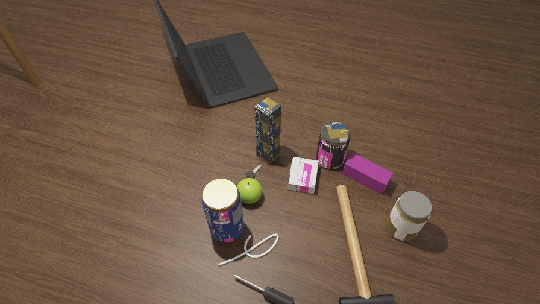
- From the spot at pixel [170, 25], how far is the spot at pixel [131, 129], in mm? Number only.
= 351
- From the jar located at [332, 145], how far is the block located at [367, 173], in mm? Number only.
= 114
- From the spot at pixel [480, 198], how far is the spot at pixel [346, 196], in mm? Number only.
= 347
- From the spot at pixel [315, 176], how far is the spot at pixel [81, 227], in mm? Number only.
= 584
- From the spot at pixel [367, 285], how far is the laptop located at [220, 66], in mm? Number only.
= 826
- I need to know which is nearer the camera, the jar located at [332, 145] or the laptop located at [220, 66].
= jar
- Is the spot at pixel [367, 285] or is the block located at [367, 173] the farther one from the camera?
= block located at [367, 173]
- distance camera the spot at pixel [131, 129]
[mm] Number only.
= 1047
